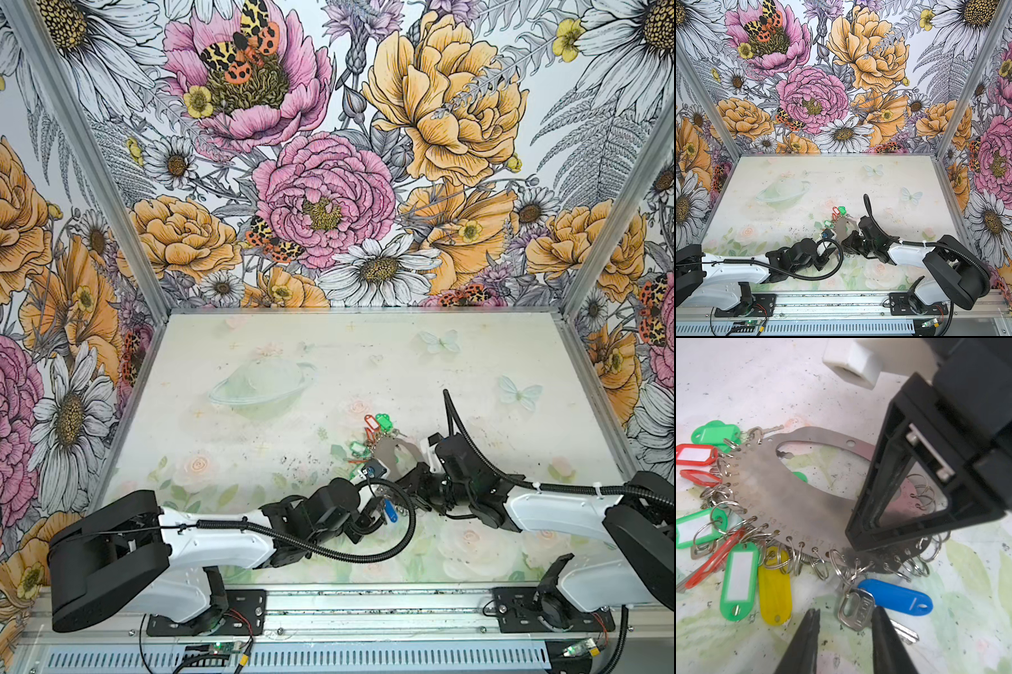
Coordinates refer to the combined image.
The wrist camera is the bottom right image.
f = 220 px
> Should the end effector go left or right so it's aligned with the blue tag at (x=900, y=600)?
Right.
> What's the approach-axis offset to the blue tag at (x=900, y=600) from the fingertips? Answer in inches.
1.3 inches.
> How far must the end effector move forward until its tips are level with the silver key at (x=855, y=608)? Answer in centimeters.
3.7 centimeters.
